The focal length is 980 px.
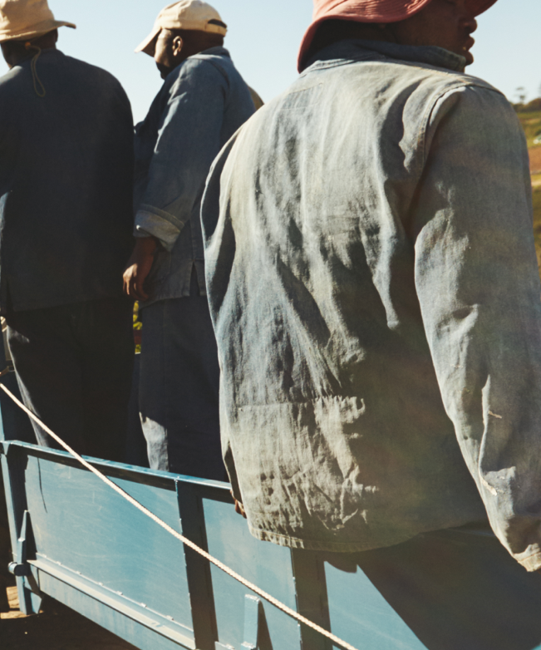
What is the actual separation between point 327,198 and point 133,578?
99cm

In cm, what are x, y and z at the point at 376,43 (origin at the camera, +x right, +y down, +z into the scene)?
(16, -41, 145)

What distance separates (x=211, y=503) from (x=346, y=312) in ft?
1.75

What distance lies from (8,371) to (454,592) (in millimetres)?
1592

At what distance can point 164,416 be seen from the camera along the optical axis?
2.29 m

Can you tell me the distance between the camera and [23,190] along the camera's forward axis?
2.10 m

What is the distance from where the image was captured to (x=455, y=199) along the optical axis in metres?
1.22

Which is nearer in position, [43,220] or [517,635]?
[517,635]

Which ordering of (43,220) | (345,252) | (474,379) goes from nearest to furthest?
1. (474,379)
2. (345,252)
3. (43,220)

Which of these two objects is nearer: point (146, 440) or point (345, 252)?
point (345, 252)

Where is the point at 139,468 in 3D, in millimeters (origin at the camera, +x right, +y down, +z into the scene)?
(-248, 272, 1875)

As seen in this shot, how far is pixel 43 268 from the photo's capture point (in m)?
2.23

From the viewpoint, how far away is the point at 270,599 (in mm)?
1491

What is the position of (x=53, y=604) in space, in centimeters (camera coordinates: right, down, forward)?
(-52, 68, 240)

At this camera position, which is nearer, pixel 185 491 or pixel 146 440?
pixel 185 491

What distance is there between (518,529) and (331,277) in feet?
1.51

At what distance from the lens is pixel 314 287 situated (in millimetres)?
1420

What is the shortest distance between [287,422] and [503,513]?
1.41ft

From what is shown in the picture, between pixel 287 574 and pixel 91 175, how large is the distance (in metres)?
1.02

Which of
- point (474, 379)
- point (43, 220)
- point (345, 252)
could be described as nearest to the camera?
point (474, 379)

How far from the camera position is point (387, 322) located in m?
1.32

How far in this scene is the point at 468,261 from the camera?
3.88 ft

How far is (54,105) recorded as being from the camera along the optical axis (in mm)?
1958
